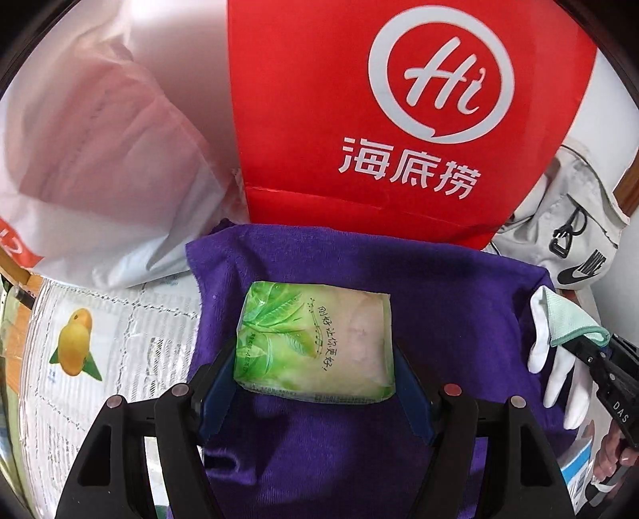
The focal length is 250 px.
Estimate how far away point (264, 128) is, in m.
0.122
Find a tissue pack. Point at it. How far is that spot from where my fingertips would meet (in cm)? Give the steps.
Where the fingertips would meet: pixel (315, 341), depth ≈ 13.1 cm
Tissue pack: pixel (316, 343), depth ≈ 10.4 cm
Ahead = object depth - fingertip depth = 10.4 - 13.1 = -2.7 cm
Right of the fingertips ≈ 0.0 cm
Down from the fingertips ≈ -0.6 cm
Distance = √(ahead² + right² + down²) = √((-2.7)² + 0.0² + (-0.6)²) = 2.8 cm
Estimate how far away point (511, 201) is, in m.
0.144
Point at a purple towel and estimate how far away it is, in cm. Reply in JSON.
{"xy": [439, 288], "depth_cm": 19.5}
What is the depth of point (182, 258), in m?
0.159
